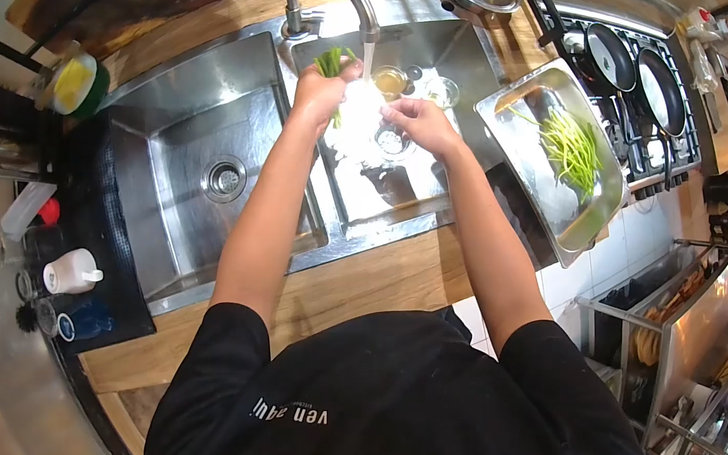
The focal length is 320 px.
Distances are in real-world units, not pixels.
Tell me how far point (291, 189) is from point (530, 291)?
0.321 meters

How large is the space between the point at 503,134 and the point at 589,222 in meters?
0.264

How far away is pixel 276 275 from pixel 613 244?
6.398 feet

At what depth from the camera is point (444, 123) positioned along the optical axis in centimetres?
42.5

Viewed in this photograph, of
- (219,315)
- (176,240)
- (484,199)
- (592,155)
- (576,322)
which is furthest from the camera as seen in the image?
(576,322)

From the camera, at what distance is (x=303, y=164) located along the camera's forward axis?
38.2 centimetres

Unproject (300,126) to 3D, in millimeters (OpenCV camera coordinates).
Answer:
(-77, -124, 372)

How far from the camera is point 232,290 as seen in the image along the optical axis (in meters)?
0.338

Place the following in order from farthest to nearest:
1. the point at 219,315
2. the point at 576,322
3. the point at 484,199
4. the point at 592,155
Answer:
the point at 576,322 > the point at 592,155 > the point at 484,199 > the point at 219,315

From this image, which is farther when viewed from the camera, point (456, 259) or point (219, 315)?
point (456, 259)

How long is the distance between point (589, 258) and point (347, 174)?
5.134 feet

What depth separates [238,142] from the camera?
2.180 feet

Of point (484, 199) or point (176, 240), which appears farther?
point (176, 240)

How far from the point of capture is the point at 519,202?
52.1cm

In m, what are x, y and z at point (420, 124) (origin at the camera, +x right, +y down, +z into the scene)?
(0.078, -0.145, 0.430)

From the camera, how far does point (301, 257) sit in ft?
1.610

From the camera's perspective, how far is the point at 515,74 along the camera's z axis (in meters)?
0.522

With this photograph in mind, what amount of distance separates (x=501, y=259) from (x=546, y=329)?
106 millimetres

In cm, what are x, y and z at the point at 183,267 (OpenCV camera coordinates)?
(-41.9, 8.7, 65.2)

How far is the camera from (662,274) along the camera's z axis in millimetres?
1508

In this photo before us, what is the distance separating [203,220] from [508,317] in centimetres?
62.9

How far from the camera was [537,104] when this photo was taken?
1.721 ft

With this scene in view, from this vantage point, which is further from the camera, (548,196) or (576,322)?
(576,322)
